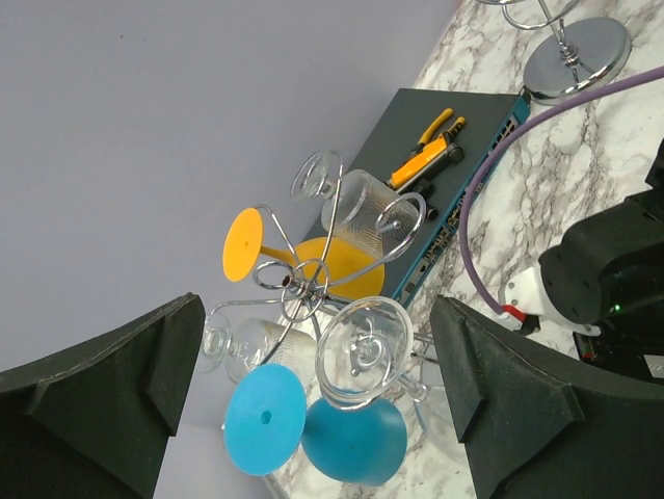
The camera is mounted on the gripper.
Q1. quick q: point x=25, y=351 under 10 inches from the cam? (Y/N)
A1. N

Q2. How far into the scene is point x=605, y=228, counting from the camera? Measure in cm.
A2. Approx. 25.3 centimeters

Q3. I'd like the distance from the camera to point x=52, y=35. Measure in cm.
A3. Approx. 54.5 centimeters

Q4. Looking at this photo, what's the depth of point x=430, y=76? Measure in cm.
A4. Approx. 86.7 centimeters

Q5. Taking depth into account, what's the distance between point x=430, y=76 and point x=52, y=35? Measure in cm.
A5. Approx. 67.2 centimeters

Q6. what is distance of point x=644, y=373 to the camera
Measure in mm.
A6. Approx. 323 millimeters

